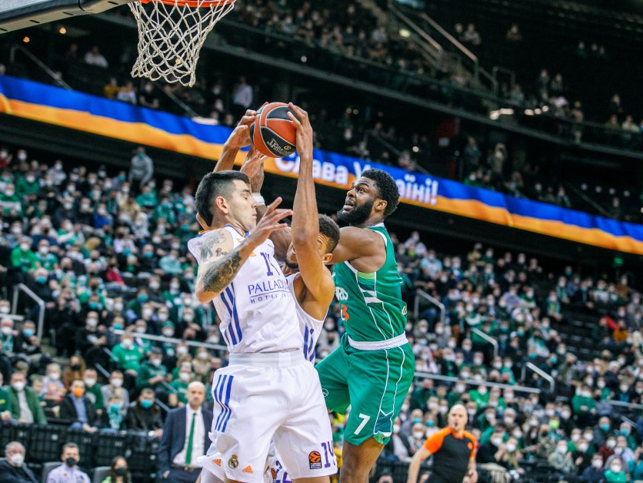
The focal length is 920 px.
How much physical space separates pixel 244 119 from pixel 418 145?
2497cm

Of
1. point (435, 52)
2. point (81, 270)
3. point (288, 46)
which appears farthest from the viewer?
point (435, 52)

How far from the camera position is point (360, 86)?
29.0 m

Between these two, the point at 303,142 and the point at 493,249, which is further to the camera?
the point at 493,249

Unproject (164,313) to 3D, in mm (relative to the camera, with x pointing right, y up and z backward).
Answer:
(-2785, -1287, -16391)

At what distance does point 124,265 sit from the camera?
18484 millimetres

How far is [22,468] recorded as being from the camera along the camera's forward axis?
36.9 ft

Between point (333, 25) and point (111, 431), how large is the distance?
66.5ft

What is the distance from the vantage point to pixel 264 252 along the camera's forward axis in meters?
5.85

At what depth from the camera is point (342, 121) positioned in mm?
29656

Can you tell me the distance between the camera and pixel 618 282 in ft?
111

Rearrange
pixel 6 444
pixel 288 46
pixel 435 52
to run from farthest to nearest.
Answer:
pixel 435 52, pixel 288 46, pixel 6 444

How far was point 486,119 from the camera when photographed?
3123 cm

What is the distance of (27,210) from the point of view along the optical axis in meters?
17.8

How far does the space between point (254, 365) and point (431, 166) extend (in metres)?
24.9

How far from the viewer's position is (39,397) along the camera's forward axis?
1326cm

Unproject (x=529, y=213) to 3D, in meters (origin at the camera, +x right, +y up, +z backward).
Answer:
(6.63, 0.88, -29.34)

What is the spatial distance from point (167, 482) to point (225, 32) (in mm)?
17941

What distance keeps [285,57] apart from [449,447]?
18214 millimetres

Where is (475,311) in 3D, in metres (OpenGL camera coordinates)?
(3.99, -1.81, -23.81)

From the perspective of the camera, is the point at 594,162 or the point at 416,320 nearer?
the point at 416,320

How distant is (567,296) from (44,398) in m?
19.4

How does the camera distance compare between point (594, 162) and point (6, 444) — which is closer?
point (6, 444)
